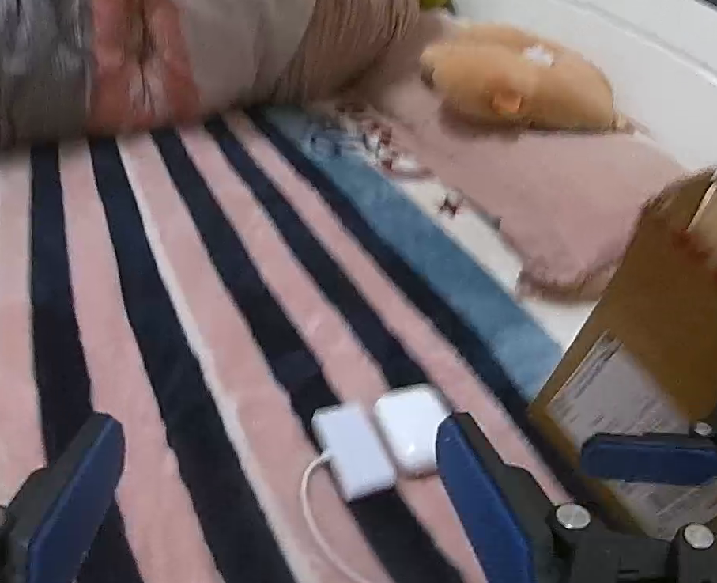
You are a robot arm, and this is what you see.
the rounded case at pixel (x=410, y=428) compared to the spot at pixel (x=421, y=273), nearer	rounded case at pixel (x=410, y=428)
the corded adapter at pixel (x=354, y=452) depth (inches)	9.6
sensor-to-spot at pixel (x=590, y=377) distance (inches)	10.1
